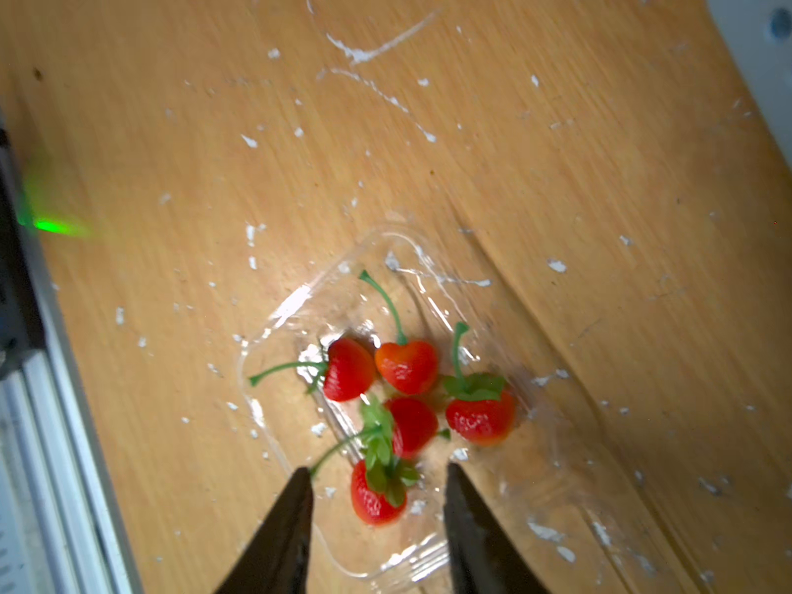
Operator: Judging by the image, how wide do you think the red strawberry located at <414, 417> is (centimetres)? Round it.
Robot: Around 2 cm, I'd say.
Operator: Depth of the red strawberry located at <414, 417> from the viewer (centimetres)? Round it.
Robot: That's 15 cm.
